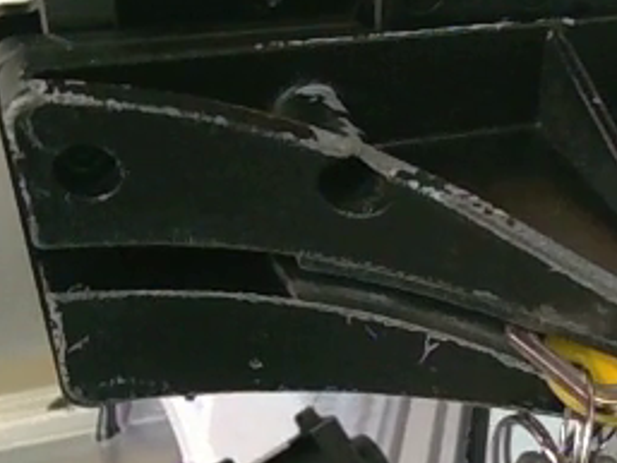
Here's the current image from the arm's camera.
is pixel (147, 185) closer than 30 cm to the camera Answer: Yes.
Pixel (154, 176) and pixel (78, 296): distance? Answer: 2.3 cm.
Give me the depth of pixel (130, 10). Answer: 15.6 cm.
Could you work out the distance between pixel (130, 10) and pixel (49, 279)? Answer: 3.8 cm.
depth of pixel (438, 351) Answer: 14.3 cm.
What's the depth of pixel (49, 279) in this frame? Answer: 15.3 cm.
